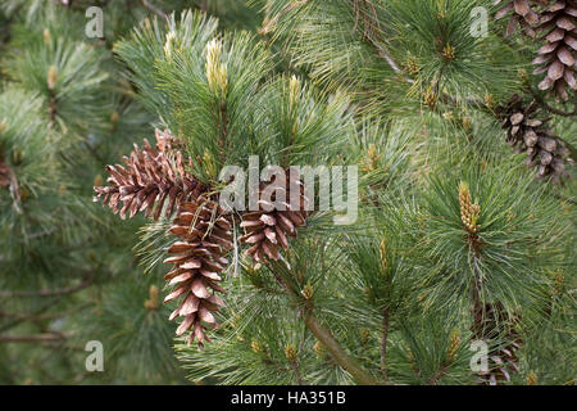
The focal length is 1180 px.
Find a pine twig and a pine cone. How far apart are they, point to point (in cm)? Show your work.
Pine twig: at (330, 341), depth: about 124.7 cm
Pine cone: at (198, 265), depth: about 107.7 cm
Offset in the image plane: about 15.4 cm
Depth offset = 124.7 - 107.7 = 17.0 cm
Distance = sqrt(offset in the image plane^2 + depth offset^2) = sqrt(15.4^2 + 17.0^2) = 22.9 cm
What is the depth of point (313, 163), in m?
1.146
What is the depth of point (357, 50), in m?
1.384
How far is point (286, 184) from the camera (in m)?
1.105
